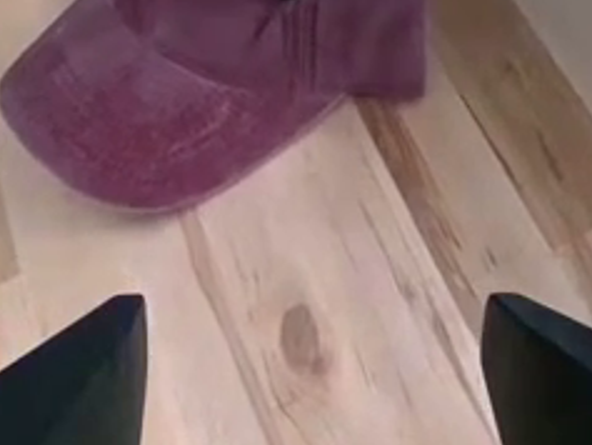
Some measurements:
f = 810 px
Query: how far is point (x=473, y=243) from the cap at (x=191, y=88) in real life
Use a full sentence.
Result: As the crow flies, the cap at (x=191, y=88) to point (x=473, y=243) is 14.0 centimetres.
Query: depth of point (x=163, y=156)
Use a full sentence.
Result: Point (x=163, y=156) appears at a camera distance of 36.9 centimetres.
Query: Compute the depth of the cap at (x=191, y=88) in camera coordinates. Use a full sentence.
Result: The cap at (x=191, y=88) lies at roughly 36.0 centimetres from the camera.
